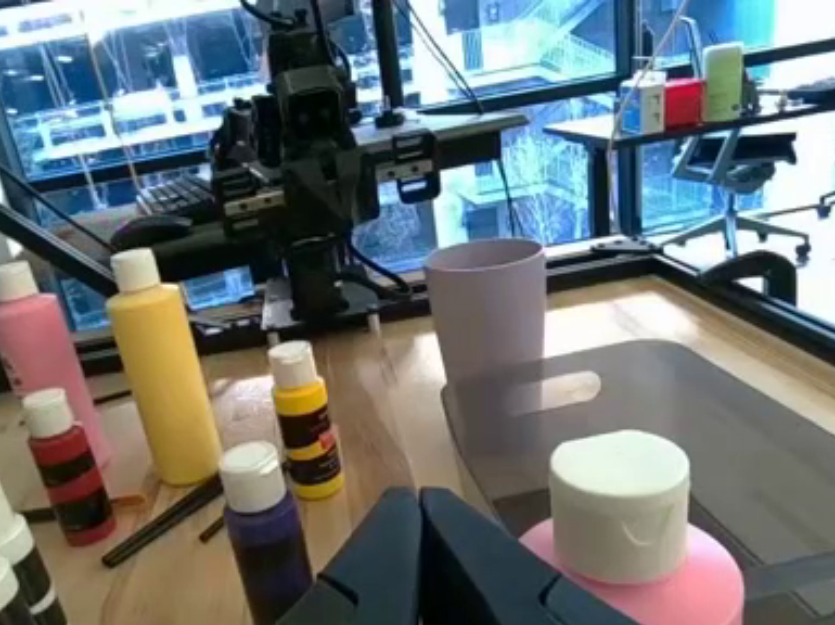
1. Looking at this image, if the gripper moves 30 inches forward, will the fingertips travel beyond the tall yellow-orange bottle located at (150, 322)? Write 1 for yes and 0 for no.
1
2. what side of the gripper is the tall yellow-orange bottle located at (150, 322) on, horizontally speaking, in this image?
left
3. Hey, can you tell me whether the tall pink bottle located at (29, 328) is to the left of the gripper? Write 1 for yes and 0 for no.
1
